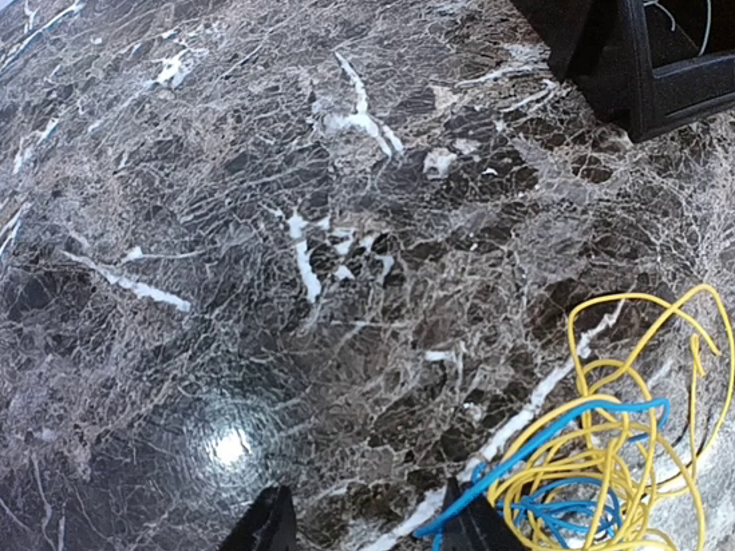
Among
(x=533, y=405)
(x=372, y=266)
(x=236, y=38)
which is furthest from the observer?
(x=236, y=38)

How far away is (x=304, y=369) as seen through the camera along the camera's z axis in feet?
0.566

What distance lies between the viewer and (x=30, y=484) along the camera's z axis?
166 millimetres

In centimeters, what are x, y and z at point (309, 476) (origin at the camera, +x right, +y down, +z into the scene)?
(-2.1, 7.6, 16.0)

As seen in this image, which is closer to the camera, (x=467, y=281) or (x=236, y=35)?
(x=467, y=281)

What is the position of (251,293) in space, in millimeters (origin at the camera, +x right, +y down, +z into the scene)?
(-47, 7, 183)

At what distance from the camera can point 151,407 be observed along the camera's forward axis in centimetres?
17.3

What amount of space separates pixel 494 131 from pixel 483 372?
106 millimetres

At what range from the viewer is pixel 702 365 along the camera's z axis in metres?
0.156

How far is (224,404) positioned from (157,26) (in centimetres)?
23.4

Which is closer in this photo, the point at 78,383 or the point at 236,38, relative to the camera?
the point at 78,383

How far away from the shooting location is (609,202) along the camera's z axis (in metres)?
0.180

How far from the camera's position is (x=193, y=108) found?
215mm

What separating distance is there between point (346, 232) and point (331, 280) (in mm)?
21

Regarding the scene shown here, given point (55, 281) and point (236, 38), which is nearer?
point (55, 281)

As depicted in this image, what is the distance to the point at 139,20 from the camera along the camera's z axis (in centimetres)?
24.5

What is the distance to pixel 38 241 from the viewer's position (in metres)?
0.204

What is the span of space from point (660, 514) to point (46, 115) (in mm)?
388

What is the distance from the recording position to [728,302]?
6.34 inches

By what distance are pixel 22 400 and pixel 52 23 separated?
0.933 feet

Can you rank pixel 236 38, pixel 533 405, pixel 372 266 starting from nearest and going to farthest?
1. pixel 533 405
2. pixel 372 266
3. pixel 236 38

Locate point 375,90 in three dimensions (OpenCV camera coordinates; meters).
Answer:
(0.004, -0.088, 0.207)

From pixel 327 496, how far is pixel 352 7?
242 millimetres
